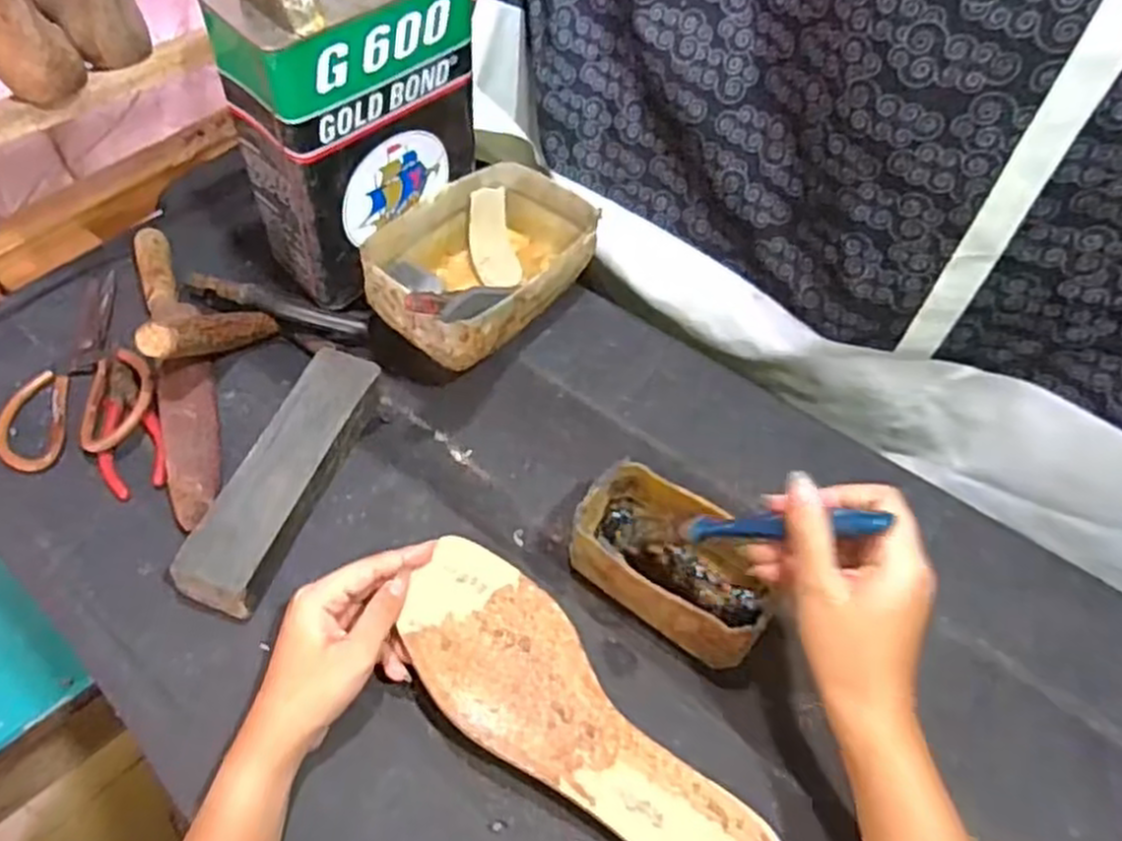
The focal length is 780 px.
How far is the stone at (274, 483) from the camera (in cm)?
52.0
